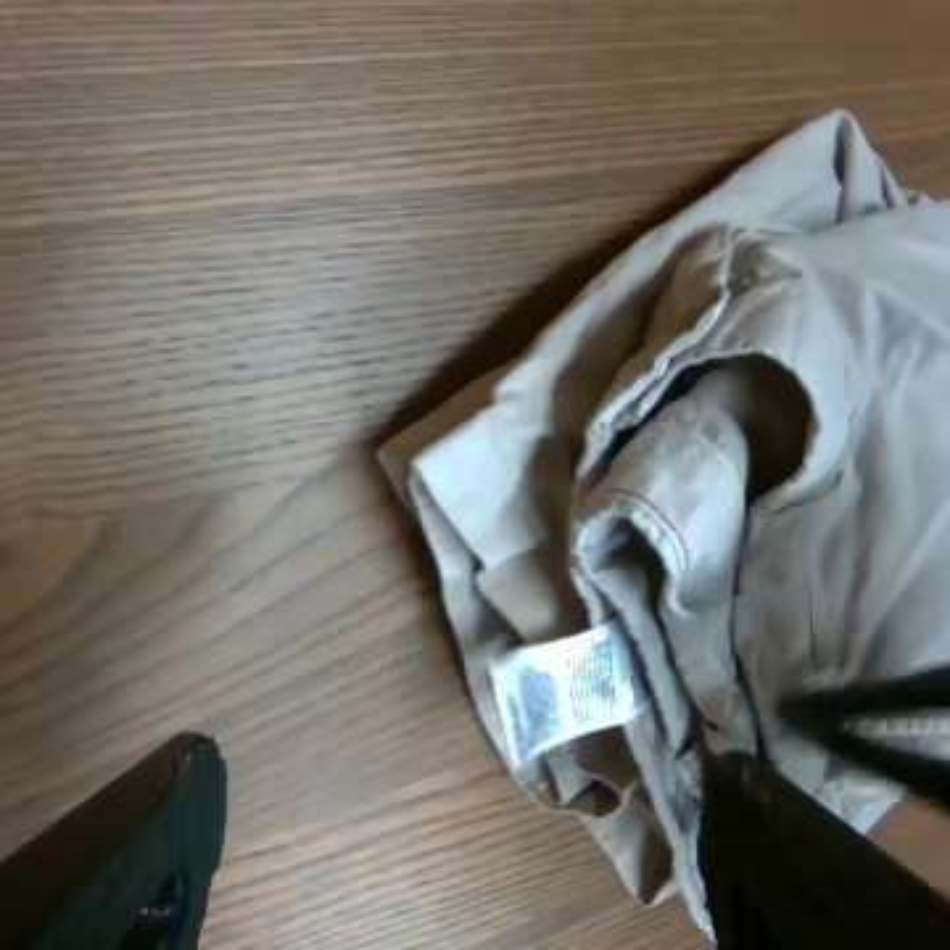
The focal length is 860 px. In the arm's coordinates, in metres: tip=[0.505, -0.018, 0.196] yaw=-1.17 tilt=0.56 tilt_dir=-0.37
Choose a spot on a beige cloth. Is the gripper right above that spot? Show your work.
Beige cloth: pixel (761, 473)
Spot straight below the gripper: (218, 540)
Gap right in the image ≈ 0.168 m
Gap up in the image ≈ 0.023 m
Image right, in the arm's axes = (cos(yaw), sin(yaw)) = (cos(-1.17), sin(-1.17)) = (0.390, -0.921)
Image up, in the arm's axes = (-sin(yaw), cos(yaw)) = (0.921, 0.390)
Move = gap right × image right + gap up × image up = 0.168 × (0.390, -0.921) + 0.023 × (0.921, 0.390) = (0.087, -0.146) m
Goal = tip + move = (0.505, -0.018) + (0.087, -0.146) = (0.592, -0.164) m
Distance to move = √(0.087² + (-0.146)²) = 0.170 m
Lined up (within 0.02 m)? 0.170 ≥ 0.02, so no
